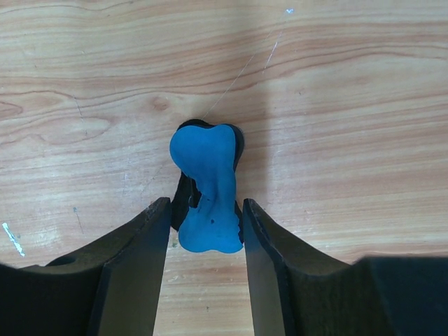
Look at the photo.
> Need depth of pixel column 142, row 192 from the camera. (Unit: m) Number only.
0.18
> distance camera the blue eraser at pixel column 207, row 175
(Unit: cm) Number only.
15
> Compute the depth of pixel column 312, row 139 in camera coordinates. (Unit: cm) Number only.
17
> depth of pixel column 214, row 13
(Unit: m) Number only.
0.15
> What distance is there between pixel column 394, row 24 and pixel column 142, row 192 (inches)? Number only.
6
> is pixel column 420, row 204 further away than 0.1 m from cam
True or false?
true
